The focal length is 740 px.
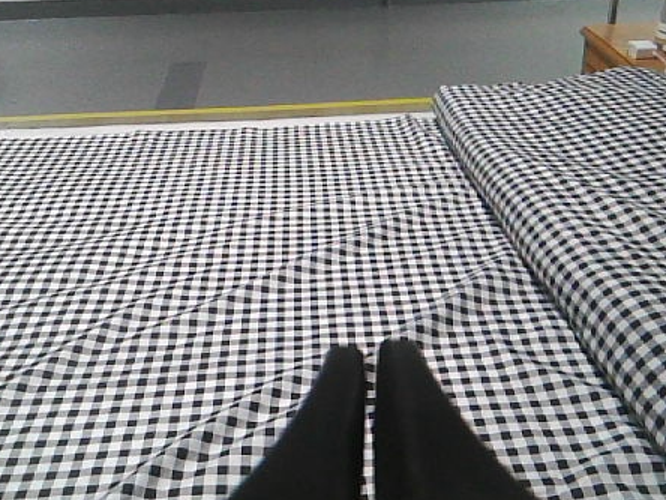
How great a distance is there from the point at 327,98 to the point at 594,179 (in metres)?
2.275

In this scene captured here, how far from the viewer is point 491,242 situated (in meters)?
1.031

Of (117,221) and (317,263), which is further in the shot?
(117,221)

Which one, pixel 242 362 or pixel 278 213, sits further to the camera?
pixel 278 213

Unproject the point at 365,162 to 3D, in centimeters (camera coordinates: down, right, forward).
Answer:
(-15.4, 5.8, 130.8)

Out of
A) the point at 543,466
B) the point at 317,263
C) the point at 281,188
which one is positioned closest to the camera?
the point at 543,466

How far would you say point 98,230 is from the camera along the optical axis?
1138 mm

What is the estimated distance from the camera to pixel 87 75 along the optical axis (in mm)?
3667

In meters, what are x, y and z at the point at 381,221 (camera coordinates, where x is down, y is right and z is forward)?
(-0.042, 0.074, 1.110)

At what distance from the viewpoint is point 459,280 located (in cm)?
95.7

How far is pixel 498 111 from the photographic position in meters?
1.305

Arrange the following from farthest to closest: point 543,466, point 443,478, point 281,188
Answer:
point 281,188 → point 543,466 → point 443,478

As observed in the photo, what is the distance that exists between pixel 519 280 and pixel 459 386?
0.214m

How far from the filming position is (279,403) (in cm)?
78.1

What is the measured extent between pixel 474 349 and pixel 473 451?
77.4 centimetres

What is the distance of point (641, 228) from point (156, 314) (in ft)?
1.978

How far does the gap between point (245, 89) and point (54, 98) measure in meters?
0.848

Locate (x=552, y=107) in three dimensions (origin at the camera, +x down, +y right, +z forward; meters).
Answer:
(-0.252, 0.389, 1.287)

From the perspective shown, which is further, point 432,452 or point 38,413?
point 38,413

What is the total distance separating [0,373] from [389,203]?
23.04 inches

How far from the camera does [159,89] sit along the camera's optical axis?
3411 millimetres

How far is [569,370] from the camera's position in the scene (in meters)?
0.795

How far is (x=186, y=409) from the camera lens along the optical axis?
30.85 inches
